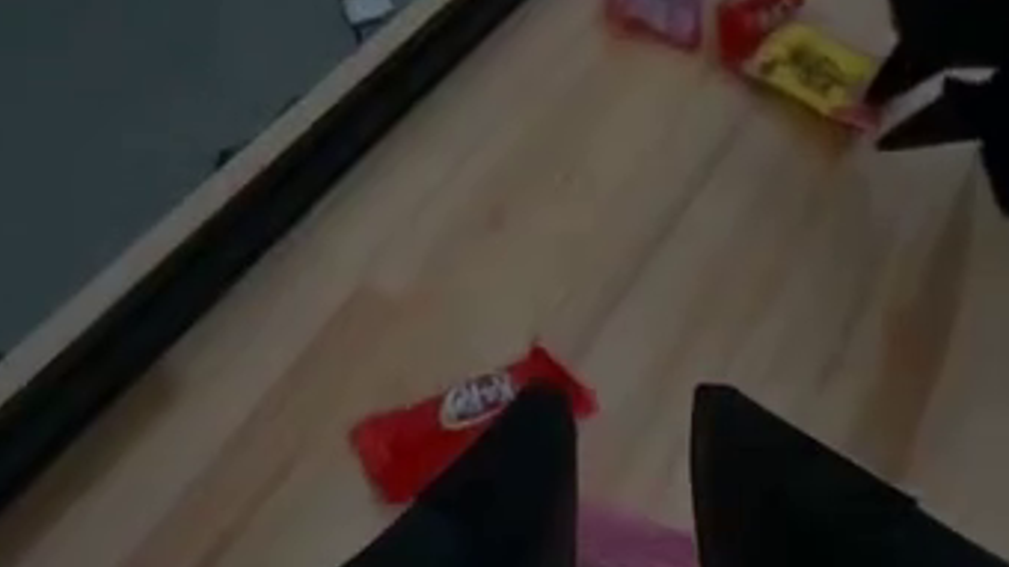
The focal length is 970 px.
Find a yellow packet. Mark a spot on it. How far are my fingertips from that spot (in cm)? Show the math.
Where the fingertips would meet: at (644, 435), depth ≈ 11.0 cm
Yellow packet: at (802, 63), depth ≈ 53.5 cm
Ahead = object depth − fingertip depth = 53.5 − 11.0 = 42.5 cm
Right of the fingertips ≈ 12.8 cm
Down from the fingertips ≈ -13.3 cm
Straight-line distance = √(ahead² + right² + down²) = √(42.5² + 12.8² + (-13.3)²) = 46.3 cm
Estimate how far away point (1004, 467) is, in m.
0.433
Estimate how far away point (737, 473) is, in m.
0.086
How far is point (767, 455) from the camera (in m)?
0.086
